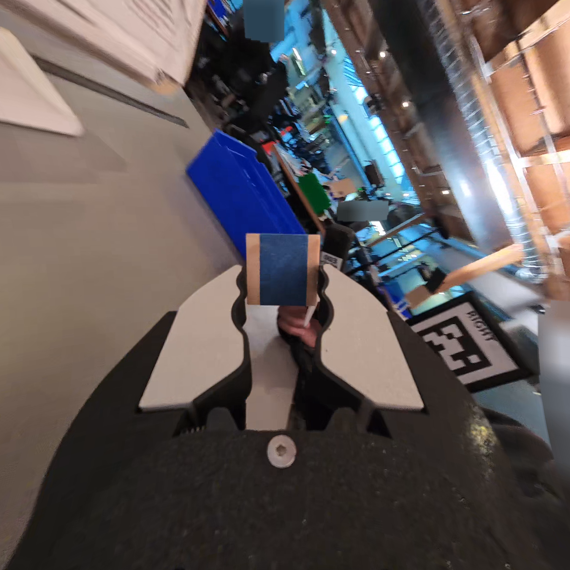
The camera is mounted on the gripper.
| which nearer the marker tag at 456,342 vs the blue bin at 240,197 | the blue bin |
| farther from lens, the spot at pixel 158,335 or the wooden cube at 283,269 | the wooden cube at 283,269 |
| the spot at pixel 183,306 vs the spot at pixel 65,118 farther | the spot at pixel 65,118 |
| camera range to the spot at pixel 374,262 | 400.5 cm |
| the spot at pixel 445,367 distance from viewpoint | 7.1 cm |
| camera depth of the spot at pixel 216,320 | 8.8 cm |
| camera range to the spot at pixel 368,281 | 386.6 cm |
